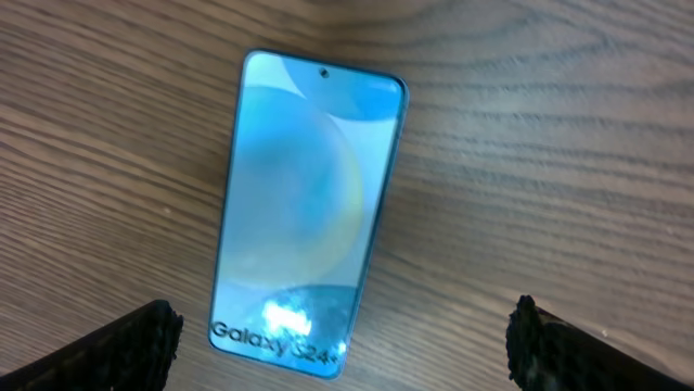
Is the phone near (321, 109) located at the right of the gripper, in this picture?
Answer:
No
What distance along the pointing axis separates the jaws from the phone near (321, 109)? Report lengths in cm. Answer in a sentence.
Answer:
The axial distance from the jaws to the phone near (321, 109) is 8.6 centimeters.
